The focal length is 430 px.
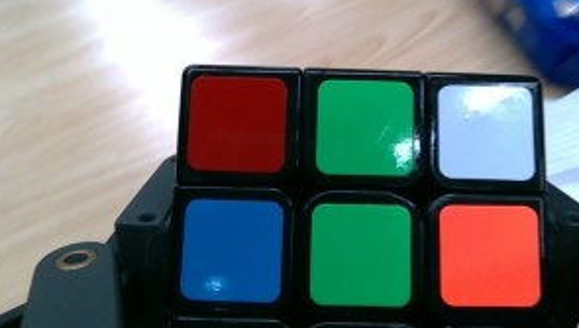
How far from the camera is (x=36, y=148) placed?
0.229 meters

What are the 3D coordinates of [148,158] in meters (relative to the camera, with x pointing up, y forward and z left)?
(0.003, 0.219, 0.072)

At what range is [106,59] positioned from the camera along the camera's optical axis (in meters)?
0.282

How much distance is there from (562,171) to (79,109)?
25.7 centimetres

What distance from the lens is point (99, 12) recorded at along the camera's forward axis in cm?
32.7

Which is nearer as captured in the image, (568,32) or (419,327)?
(419,327)

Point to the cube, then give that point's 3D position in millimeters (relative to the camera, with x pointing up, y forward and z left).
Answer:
(362,256), at (-15, 71, -12)

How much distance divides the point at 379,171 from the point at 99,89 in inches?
9.21

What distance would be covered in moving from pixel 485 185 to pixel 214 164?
0.152 ft

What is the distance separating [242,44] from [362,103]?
0.226 metres

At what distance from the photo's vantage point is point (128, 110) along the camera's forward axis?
246 mm

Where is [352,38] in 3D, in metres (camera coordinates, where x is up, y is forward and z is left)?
(0.083, 0.282, -0.042)

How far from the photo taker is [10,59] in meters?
0.289

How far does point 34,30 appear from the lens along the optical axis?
31.4 cm

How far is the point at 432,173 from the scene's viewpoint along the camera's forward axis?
7.2 cm

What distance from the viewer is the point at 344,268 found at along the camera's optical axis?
7.1 centimetres

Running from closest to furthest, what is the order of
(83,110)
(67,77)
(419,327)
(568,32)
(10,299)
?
(419,327) < (10,299) < (568,32) < (83,110) < (67,77)

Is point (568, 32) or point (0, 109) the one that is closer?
point (568, 32)
